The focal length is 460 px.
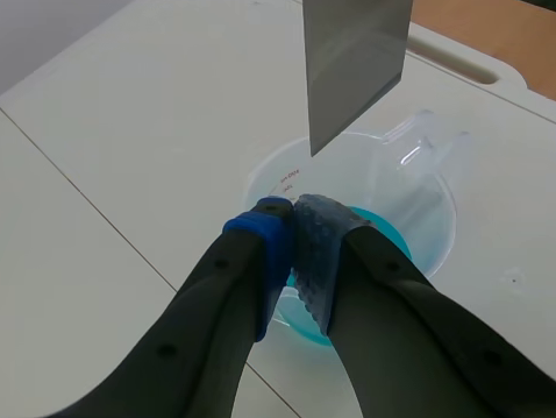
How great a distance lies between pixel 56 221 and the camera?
0.318 metres

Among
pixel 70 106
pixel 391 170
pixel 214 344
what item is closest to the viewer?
pixel 214 344

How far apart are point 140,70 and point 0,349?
0.798ft

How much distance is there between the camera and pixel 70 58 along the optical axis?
40.9 centimetres

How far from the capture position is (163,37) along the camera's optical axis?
1.339 ft

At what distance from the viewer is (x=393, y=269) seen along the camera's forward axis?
0.095 metres

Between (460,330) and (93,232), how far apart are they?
0.926 ft

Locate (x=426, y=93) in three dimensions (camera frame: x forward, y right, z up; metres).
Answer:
(0.340, 0.108, 0.085)

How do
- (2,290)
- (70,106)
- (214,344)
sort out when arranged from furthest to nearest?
(70,106), (2,290), (214,344)

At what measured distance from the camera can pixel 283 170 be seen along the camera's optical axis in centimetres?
23.9

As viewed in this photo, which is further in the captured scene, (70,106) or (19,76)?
(19,76)

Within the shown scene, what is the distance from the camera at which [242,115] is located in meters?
0.350

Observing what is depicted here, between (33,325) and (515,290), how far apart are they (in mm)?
288

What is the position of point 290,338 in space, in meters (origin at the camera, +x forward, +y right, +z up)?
(0.260, 0.007, -0.073)

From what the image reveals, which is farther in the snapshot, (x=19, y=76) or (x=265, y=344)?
(x=19, y=76)

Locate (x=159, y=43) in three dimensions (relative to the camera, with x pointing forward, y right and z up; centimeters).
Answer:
(40.4, -10.7, 14.9)

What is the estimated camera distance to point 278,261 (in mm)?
120

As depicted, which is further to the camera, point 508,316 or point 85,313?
point 85,313

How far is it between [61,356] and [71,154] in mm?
158

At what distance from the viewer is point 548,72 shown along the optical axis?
0.640m

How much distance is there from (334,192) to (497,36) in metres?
0.571

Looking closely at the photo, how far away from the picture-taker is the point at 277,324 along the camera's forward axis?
0.264m

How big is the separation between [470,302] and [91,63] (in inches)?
14.19
